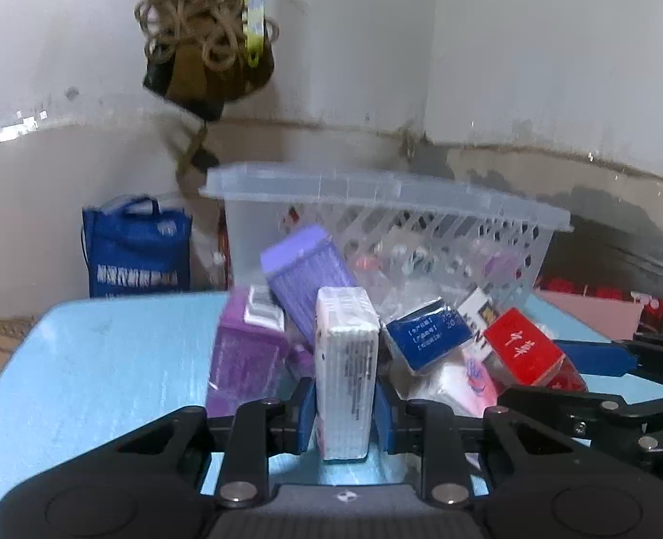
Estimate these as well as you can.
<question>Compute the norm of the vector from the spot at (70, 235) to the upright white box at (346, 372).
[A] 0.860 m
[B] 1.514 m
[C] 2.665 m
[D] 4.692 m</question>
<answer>[A] 0.860 m</answer>
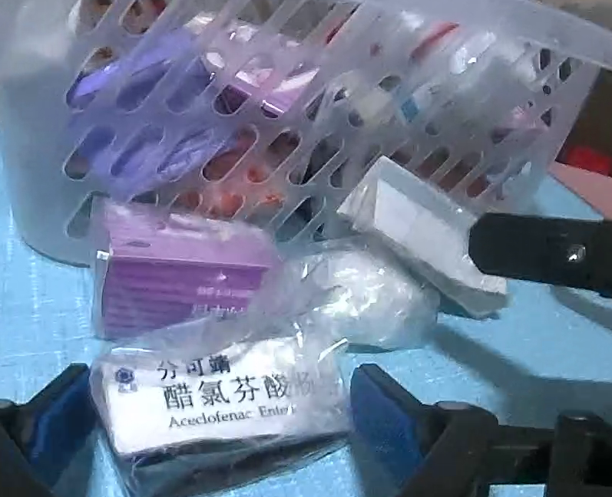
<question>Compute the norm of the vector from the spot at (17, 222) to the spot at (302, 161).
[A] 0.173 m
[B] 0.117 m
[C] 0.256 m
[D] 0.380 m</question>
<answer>[B] 0.117 m</answer>
